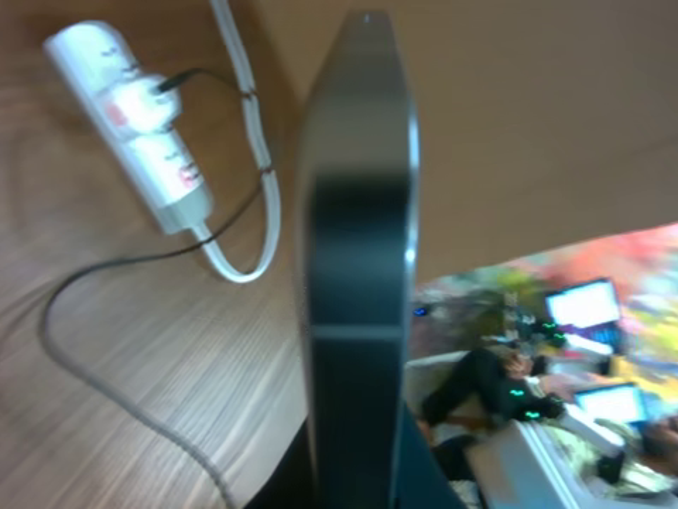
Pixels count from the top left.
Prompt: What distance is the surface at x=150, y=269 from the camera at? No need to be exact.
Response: 0.5 meters

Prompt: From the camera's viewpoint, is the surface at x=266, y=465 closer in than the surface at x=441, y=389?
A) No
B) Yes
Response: B

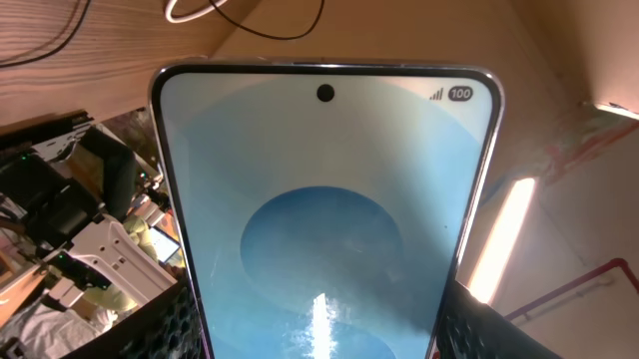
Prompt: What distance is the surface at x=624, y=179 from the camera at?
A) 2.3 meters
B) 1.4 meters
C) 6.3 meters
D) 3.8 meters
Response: A

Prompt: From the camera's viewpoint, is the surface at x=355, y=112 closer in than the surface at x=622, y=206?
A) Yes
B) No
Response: A

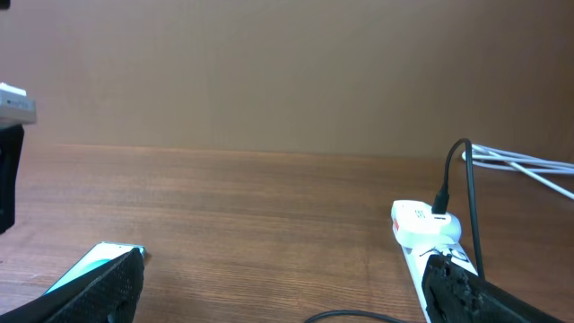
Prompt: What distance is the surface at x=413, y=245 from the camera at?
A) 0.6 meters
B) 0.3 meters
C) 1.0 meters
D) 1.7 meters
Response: B

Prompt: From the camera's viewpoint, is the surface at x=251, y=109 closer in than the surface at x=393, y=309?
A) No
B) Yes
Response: A

